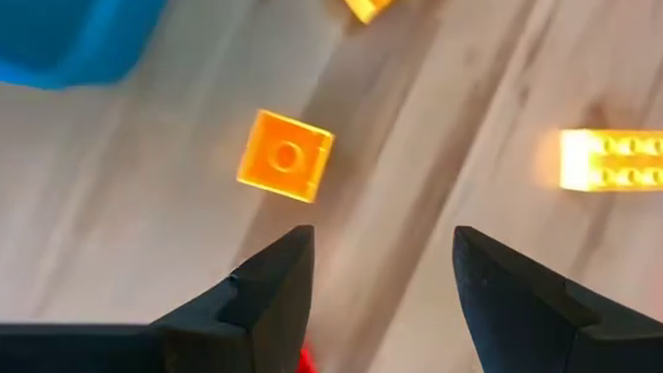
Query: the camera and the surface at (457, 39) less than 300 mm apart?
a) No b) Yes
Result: b
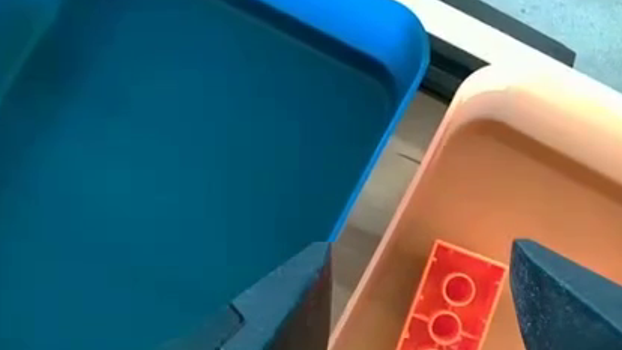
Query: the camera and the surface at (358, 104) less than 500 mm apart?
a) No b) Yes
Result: b
